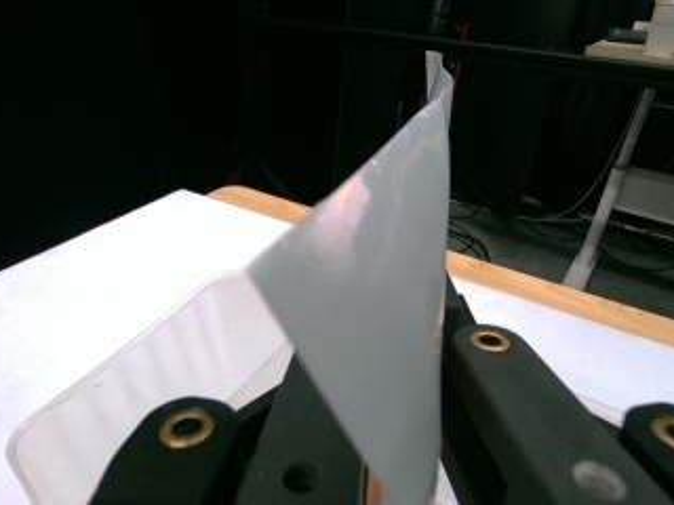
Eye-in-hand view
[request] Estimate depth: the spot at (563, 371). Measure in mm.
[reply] About 308 mm.
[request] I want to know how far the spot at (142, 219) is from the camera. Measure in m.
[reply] About 0.477 m.
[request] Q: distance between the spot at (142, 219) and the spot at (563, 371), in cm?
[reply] About 41.0 cm.
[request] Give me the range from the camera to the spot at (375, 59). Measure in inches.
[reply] About 50.7 in.
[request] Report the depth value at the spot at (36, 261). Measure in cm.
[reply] About 41.0 cm.
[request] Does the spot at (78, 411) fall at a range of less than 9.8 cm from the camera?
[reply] Nope.
